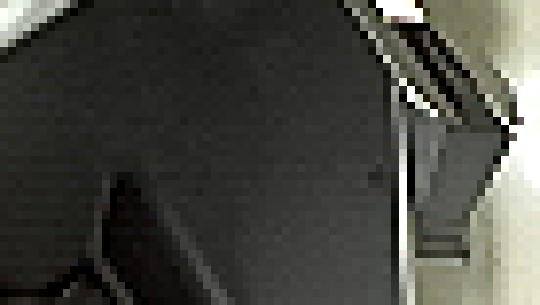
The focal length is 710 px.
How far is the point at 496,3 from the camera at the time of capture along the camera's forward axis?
2.090ft

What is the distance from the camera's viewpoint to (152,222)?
0.486 metres

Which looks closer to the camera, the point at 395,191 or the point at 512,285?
the point at 395,191

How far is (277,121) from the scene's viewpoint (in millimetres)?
435

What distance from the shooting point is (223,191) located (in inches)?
18.15

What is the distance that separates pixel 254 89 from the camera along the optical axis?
0.440 meters

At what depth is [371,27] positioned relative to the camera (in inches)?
15.75

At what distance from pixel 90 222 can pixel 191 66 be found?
162 mm

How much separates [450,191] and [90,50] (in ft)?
0.852

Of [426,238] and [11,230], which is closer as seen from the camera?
[426,238]

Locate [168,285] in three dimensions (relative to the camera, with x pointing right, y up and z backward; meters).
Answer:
(-0.064, -0.086, -0.475)

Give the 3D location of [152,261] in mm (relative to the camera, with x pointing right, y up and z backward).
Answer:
(-75, -71, -479)

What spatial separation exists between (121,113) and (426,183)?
212mm

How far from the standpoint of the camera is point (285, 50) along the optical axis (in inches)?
16.75

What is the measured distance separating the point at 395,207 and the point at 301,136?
7.1cm

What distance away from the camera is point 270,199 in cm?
44.6

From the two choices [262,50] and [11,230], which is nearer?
[262,50]

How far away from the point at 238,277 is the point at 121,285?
73 millimetres

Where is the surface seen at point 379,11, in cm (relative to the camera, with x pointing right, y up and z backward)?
(6.6, 8.5, -41.6)

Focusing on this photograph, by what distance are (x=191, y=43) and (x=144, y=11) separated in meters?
0.041

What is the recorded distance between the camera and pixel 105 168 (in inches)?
19.84
